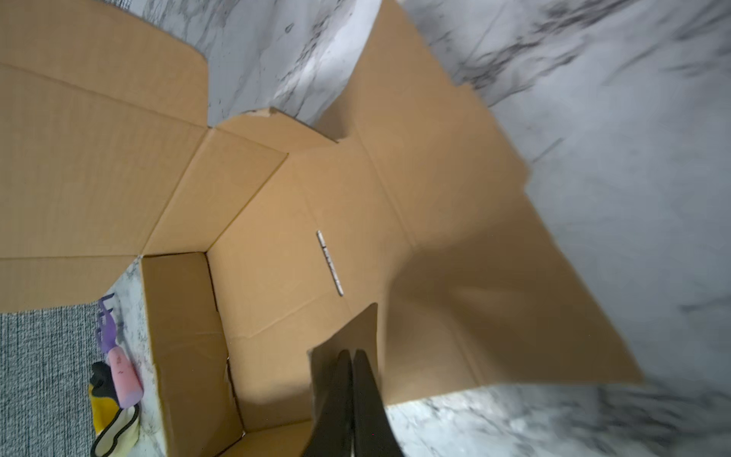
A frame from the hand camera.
- Which is closest to the camera between point <537, 235> and point <242, 232>?
= point <537, 235>
- Let me know the depth of point <313, 315>. Answer in inches. Roughly is fine. Digits only.
= 6
- Okay, how far behind point <630, 22> does point <97, 184> sit? Answer in inches. Roughly is fine. Digits only.
= 2
